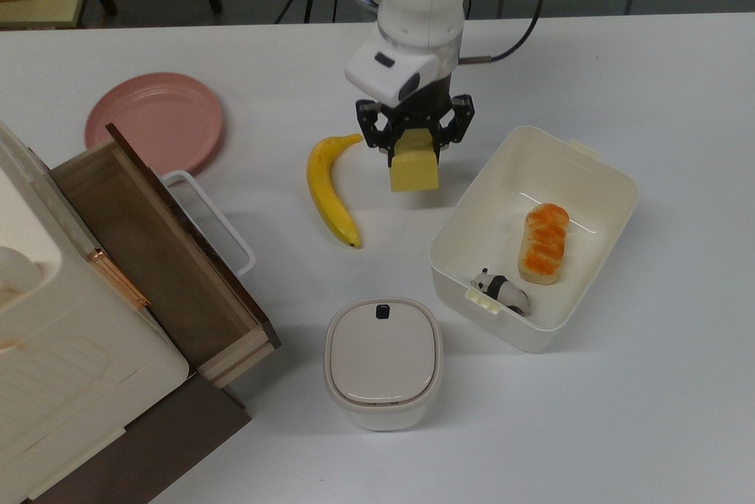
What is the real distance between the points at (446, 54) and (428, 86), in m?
0.048
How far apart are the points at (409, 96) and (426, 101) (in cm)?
2.0
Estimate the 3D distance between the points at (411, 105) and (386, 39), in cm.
8.7
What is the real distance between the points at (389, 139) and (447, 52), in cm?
16.7
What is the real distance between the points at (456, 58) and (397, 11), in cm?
9.0
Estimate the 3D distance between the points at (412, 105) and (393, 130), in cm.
6.7
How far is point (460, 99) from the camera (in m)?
0.774
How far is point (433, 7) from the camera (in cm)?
60.3
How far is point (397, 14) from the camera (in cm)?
62.0
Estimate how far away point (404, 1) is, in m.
0.598
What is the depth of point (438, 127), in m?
0.781
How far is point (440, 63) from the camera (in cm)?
66.4
